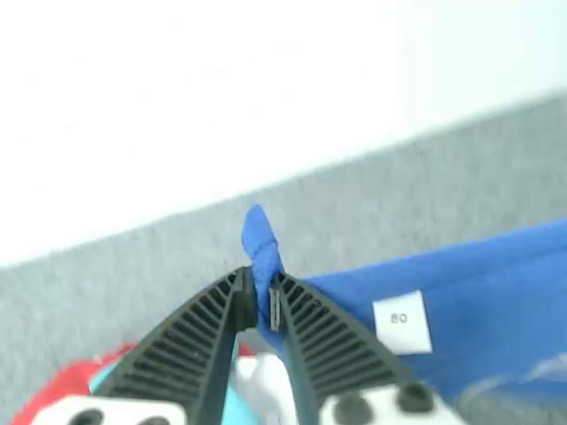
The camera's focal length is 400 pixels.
> How far back from the lens is point (105,300), in m? Number only.
0.503
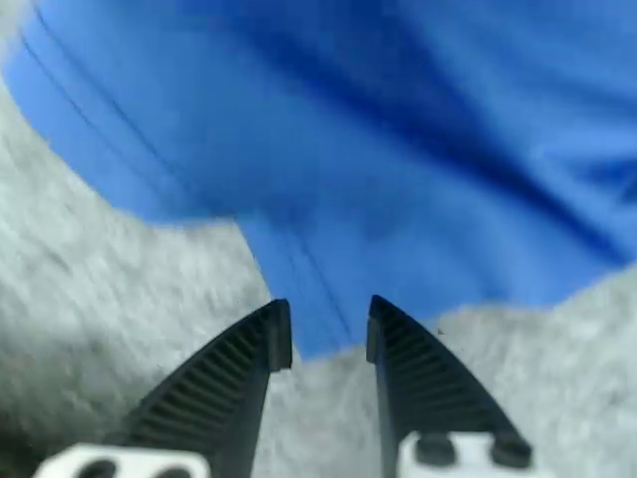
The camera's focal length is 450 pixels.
> How far back from the lens is the blue shirt at (398,149), in m? Number only.
0.140
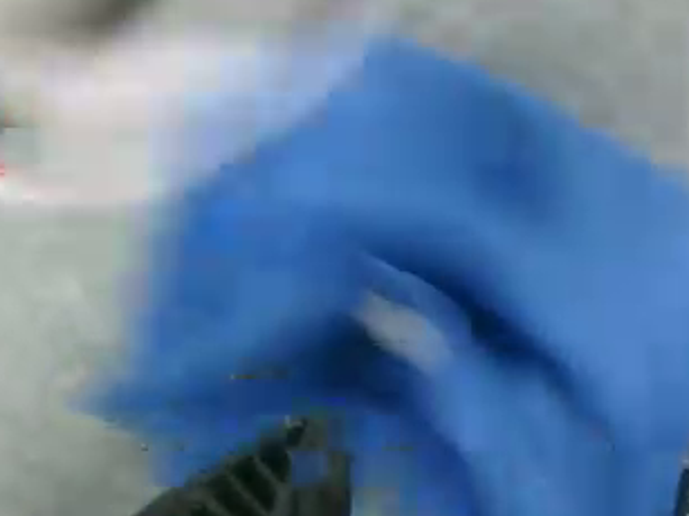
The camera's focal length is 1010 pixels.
> How far back from the lens is the blue shirt at (580,342), in m? Number only.
0.244
